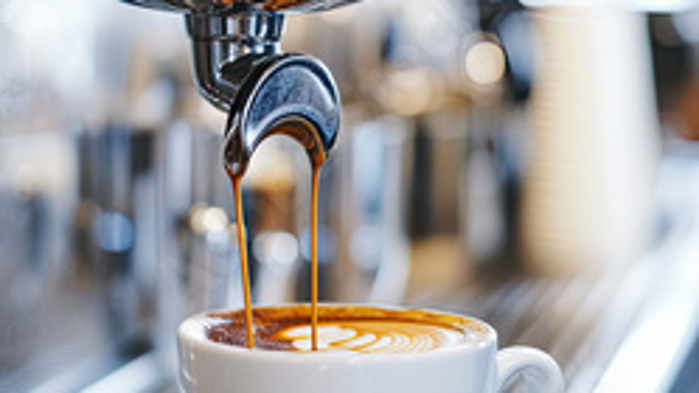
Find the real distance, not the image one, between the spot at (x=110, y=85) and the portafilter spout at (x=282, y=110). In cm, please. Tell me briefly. Approximately 25.9 cm.
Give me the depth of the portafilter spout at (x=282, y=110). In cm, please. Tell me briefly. The camera is 58.1 cm from the portafilter spout at (x=282, y=110).
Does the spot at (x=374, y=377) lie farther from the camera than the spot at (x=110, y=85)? No
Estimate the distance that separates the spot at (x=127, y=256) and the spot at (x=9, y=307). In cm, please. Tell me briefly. approx 11.2 cm
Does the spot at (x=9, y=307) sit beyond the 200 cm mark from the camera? No
